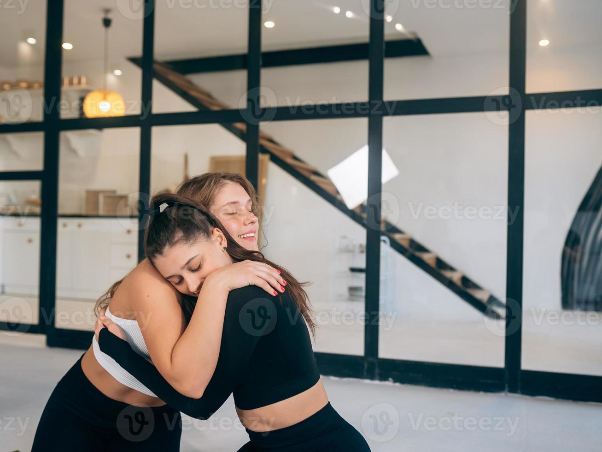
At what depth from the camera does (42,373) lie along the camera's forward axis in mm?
3830

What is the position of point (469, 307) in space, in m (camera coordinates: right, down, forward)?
(1.18, 0.57, 3.76)

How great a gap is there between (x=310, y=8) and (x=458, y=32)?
1.13m

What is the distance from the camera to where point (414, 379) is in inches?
149

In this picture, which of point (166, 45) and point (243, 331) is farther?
point (166, 45)

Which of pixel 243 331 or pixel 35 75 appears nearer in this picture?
pixel 243 331

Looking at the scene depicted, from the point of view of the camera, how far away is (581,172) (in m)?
3.58

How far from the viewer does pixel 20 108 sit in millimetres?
4915

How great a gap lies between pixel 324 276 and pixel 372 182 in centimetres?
78

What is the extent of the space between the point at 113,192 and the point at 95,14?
5.16 feet

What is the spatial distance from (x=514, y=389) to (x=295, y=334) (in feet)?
9.37

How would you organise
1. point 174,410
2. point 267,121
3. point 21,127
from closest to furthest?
point 174,410 → point 267,121 → point 21,127

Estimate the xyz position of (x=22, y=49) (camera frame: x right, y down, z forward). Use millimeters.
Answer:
(-2575, -1635, 4877)

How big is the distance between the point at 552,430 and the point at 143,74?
3.93 metres

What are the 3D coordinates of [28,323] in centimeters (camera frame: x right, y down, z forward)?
(-253, 90, 490)

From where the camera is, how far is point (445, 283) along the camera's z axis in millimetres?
3807

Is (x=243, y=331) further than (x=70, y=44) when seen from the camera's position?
No

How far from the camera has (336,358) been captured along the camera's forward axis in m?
3.95

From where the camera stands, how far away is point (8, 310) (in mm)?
5009

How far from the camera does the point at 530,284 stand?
3.63m

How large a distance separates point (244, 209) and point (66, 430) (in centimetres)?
104

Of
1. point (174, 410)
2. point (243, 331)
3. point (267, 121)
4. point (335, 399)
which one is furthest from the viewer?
point (267, 121)

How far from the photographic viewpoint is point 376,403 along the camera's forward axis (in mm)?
3316
